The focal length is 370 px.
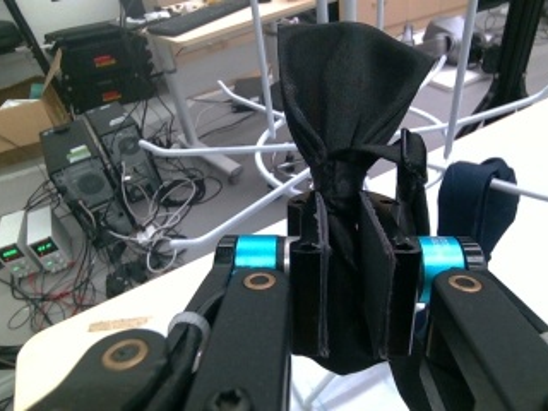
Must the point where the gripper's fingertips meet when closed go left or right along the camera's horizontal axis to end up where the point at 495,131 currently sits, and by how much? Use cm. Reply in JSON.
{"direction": "right", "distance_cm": 33.0}

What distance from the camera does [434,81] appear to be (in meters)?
2.190

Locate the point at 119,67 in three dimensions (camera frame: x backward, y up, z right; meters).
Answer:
(-2.421, 0.872, -0.972)

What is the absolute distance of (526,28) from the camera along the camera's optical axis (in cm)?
119.8

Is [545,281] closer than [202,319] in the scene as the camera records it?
No

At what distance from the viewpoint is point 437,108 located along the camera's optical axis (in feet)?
6.440

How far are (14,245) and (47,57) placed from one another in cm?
150.2

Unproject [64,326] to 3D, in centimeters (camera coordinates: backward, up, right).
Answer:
(-41.6, -13.0, -22.4)

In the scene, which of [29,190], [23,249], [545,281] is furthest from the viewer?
[29,190]

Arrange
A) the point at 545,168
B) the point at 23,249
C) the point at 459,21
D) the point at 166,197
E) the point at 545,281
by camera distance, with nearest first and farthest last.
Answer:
the point at 545,281 → the point at 545,168 → the point at 23,249 → the point at 166,197 → the point at 459,21

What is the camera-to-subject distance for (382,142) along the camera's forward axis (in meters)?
0.090

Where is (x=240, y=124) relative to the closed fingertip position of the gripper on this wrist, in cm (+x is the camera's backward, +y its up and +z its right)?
(-201.2, 46.8, -20.2)

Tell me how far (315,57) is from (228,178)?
1.609 m

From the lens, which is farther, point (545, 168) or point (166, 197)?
point (166, 197)

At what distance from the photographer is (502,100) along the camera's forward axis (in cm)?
135.1

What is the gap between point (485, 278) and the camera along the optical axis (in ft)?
0.221

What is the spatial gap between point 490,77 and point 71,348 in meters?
2.484

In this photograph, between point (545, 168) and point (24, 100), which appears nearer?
point (545, 168)

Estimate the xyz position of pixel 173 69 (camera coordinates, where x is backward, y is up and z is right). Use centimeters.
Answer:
(-162.3, 58.3, -42.4)

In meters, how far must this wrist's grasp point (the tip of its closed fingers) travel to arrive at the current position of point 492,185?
0.080

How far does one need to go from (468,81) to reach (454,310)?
8.141 ft

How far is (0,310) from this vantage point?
134.5 cm

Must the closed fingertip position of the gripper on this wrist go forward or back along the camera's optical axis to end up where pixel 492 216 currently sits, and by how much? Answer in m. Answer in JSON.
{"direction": "forward", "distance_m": 0.040}

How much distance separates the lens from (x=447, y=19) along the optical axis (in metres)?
2.221

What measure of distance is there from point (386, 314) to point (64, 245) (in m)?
1.565

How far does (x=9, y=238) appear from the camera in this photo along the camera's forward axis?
1.366 meters
